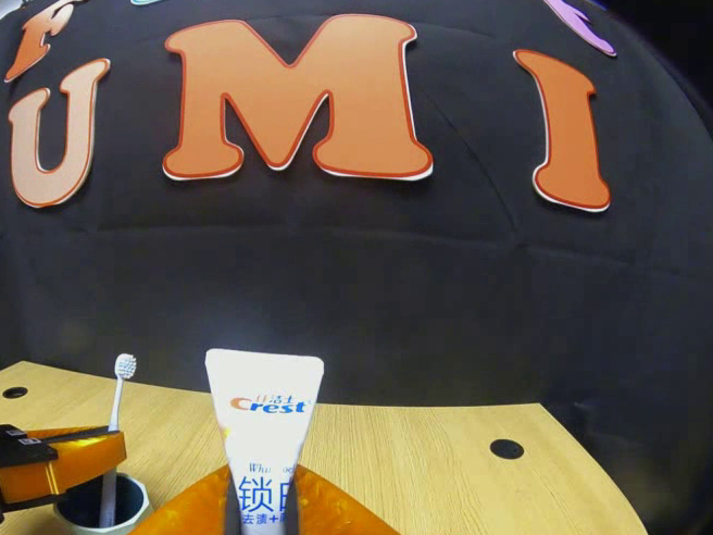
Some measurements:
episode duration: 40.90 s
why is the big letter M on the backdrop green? The M isn't green, it's orange.
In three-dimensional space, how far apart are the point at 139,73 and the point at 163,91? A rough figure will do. ~7 centimeters
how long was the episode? 40.90 s
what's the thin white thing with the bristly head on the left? a toothbrush
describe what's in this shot Orange gripper fingers hold a white Crest tube over a light wood table, with a toothbrush in a cup to the left and big letters on a black backdrop behind.
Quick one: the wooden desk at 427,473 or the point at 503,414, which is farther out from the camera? the point at 503,414
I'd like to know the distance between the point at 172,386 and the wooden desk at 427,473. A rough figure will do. ~45 centimeters
